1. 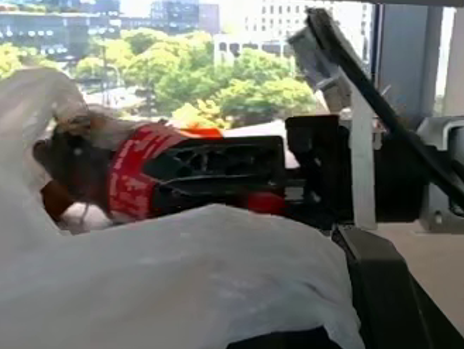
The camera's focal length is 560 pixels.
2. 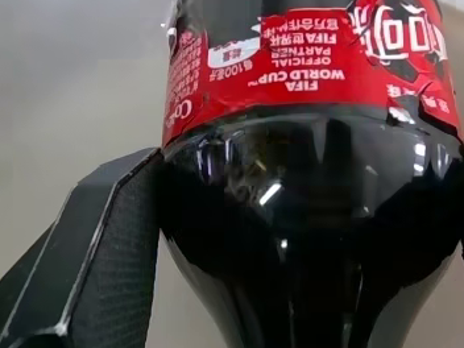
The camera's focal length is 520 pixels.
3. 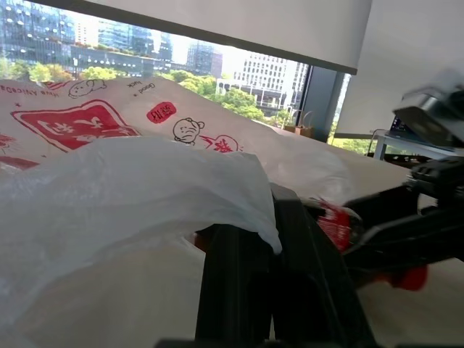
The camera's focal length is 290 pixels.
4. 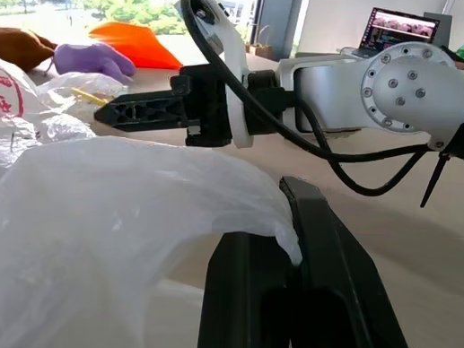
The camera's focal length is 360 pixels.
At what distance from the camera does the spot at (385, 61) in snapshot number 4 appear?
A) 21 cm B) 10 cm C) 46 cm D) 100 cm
A
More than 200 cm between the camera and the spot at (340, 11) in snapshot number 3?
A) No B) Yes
A
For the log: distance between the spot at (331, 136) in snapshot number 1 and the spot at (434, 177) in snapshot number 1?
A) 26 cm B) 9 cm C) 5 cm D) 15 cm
C
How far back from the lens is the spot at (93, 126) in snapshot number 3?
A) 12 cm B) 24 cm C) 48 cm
B
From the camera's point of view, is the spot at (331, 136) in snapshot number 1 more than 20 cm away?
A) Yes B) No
A
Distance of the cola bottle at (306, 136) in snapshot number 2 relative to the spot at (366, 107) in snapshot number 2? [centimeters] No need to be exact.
1 cm.
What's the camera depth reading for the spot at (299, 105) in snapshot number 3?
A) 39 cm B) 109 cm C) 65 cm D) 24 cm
B
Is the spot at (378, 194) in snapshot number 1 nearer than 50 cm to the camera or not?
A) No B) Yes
B
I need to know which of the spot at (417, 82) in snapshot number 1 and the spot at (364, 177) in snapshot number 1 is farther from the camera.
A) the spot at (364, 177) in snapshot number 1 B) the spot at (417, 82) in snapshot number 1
B
